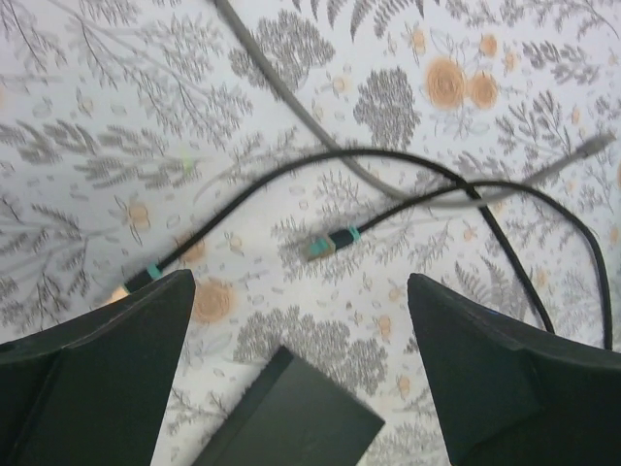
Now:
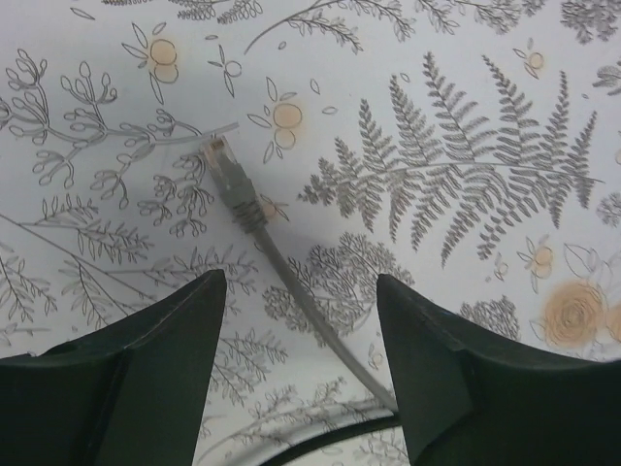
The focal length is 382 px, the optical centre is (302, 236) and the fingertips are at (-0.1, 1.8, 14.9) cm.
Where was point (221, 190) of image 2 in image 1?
out of view
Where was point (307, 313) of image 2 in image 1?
[263, 73]
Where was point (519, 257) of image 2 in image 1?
[403, 37]
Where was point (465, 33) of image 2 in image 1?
out of view
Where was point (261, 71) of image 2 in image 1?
out of view
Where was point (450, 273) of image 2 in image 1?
[358, 46]
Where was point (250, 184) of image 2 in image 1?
out of view
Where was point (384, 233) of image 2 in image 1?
[308, 11]
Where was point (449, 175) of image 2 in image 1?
out of view
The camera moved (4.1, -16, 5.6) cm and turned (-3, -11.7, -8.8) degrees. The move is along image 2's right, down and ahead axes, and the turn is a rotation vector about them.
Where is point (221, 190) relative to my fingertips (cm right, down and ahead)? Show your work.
Match in image 1: out of view, so can't triangulate
Depth by eye ≈ 16.6 cm
Right of the camera = (x - centre x) * depth / focal length = (221 - 302) * 16.6 / 382 = -3.5 cm
Down from the camera = (y - centre y) * depth / focal length = (190 - 236) * 16.6 / 382 = -2.0 cm
From the fingertips = (right, down, depth) - fingertips = (-3.5, -2.0, 16.6) - (-0.1, 1.8, 14.9) = (-3.4, -3.8, 1.7) cm
Would the fingertips close on that exact spot? no
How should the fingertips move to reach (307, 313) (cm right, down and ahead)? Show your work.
Match in image 1: (263, 73)
Lens distortion: small
Without the rotation = (263, 73) rotated by (3, 11.7, 8.8) degrees = (369, 49)
Shift in y = 49 - 313 = -264 px
Pixels from centre = 49 - 236 = -187 px
Depth = (focal length * move down - pixels from centre * move ahead) / shift = (382 * (-16) - (-187) * 5.6) / (-264) = (-6112 - (-1047.2)) / (-264) = -5064.8 / (-264) = 19.2 cm
Right of the camera = (x - centre x) * depth / focal length = (307 - 302) * 19.2 / 382 = 0.3 cm
Down from the camera = (y - centre y) * depth / focal length = (313 - 236) * 19.2 / 382 = 3.9 cm
From the fingertips = (right, down, depth) - fingertips = (0.3, 3.9, 19.2) - (-0.1, 1.8, 14.9) = (0.4, 2.1, 4.3) cm
Would the fingertips close on that exact spot? no
